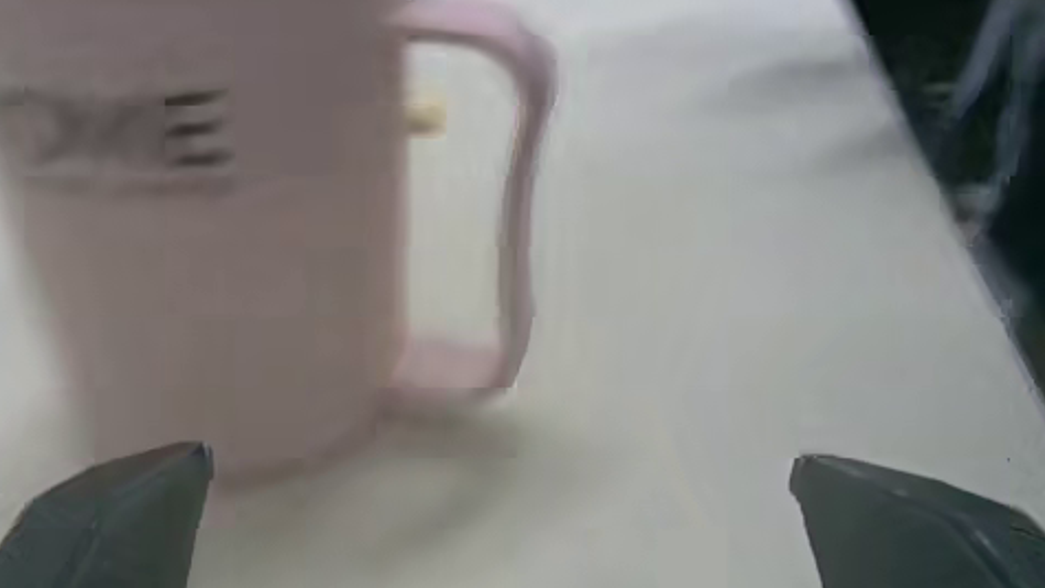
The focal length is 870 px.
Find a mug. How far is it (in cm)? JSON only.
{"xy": [179, 60], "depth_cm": 12.1}
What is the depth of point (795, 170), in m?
0.31
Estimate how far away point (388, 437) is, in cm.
18.7
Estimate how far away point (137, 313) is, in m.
0.15
